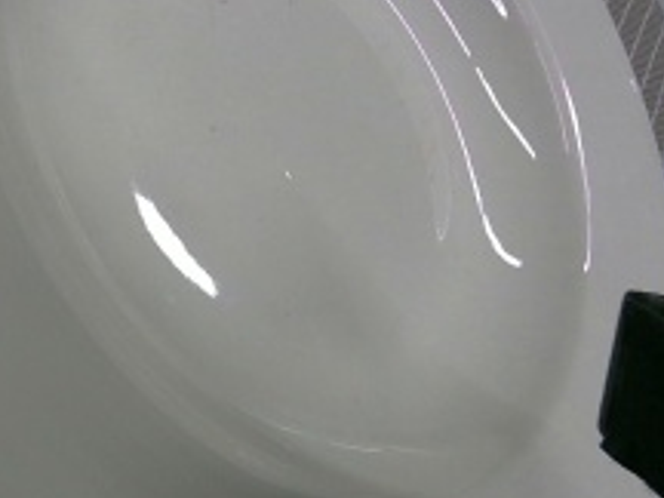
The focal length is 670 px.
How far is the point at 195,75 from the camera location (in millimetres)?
130

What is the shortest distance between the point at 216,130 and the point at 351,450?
6.6 centimetres

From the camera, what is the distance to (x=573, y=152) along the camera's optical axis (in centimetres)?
18.9

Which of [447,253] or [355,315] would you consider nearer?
[355,315]

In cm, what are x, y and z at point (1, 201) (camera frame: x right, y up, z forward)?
(-4.0, 0.6, 7.7)

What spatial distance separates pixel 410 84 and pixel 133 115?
0.08 meters

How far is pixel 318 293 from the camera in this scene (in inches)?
5.51

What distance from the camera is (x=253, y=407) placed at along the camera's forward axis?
0.377 feet

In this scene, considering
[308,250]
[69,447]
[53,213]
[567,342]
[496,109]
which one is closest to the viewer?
[69,447]

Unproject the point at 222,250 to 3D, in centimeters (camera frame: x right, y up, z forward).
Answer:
(-2.1, 0.0, 12.4)

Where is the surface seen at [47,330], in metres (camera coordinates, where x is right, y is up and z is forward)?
(-0.034, -0.010, 0.075)

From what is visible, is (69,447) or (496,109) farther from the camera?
(496,109)

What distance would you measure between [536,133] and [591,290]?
44 mm

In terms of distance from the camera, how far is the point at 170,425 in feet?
0.28

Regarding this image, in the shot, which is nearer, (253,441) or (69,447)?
(69,447)

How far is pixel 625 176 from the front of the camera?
19.3 centimetres

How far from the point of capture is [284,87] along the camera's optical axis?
0.483 feet

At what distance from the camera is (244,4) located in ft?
0.47

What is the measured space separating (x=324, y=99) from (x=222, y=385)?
0.07m

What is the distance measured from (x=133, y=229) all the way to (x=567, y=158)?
0.405 ft

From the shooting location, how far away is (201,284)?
119 millimetres

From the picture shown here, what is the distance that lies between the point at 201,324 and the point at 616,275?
0.11 meters

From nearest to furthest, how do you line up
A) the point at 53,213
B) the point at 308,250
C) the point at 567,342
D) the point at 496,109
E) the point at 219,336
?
the point at 53,213 < the point at 219,336 < the point at 308,250 < the point at 567,342 < the point at 496,109
